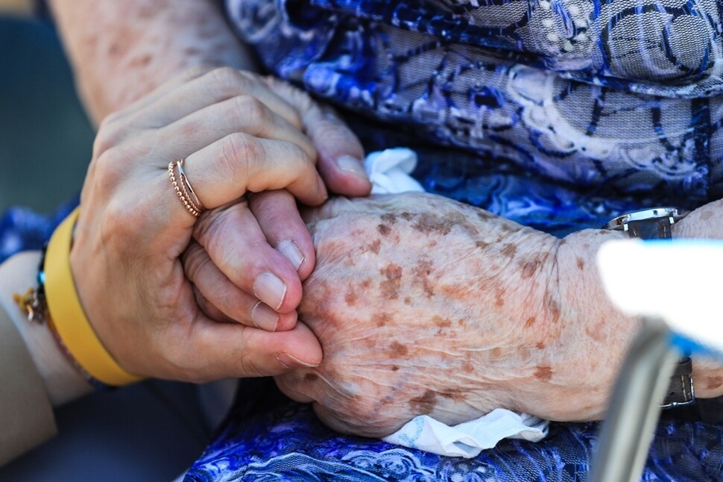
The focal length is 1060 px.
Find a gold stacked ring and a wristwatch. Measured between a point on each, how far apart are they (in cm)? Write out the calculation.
Gold stacked ring: at (184, 189), depth: about 29.3 cm
Wristwatch: at (660, 231), depth: about 28.0 cm
Gap across the image: about 12.9 cm
Depth gap = 29.3 - 28.0 = 1.3 cm
Distance = sqrt(gap across the image^2 + depth gap^2) = sqrt(12.9^2 + 1.3^2) = 13.0 cm
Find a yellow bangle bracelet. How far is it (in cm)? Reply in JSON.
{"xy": [74, 312], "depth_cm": 32.9}
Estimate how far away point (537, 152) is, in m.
0.31
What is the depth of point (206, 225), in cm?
29.9
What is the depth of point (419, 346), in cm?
28.8
